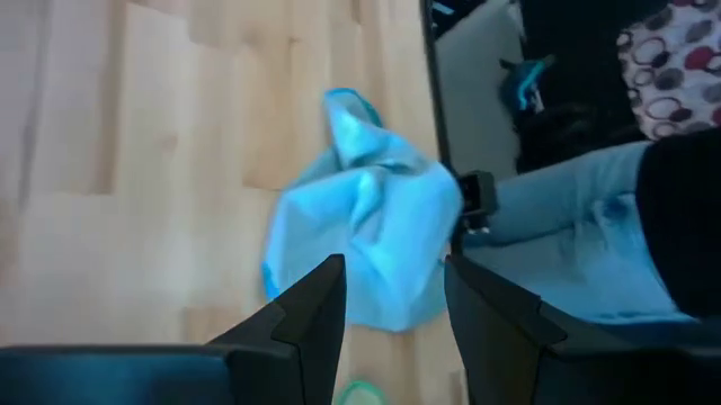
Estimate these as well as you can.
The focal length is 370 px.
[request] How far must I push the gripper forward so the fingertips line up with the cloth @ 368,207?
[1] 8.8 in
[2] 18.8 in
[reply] 1
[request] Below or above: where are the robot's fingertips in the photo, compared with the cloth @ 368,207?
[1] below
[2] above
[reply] 1
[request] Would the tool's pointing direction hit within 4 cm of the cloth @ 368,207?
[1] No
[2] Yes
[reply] 1
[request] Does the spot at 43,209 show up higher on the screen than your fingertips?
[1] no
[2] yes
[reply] 2
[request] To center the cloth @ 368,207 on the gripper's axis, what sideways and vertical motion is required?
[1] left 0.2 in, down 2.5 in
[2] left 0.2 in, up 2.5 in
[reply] 1
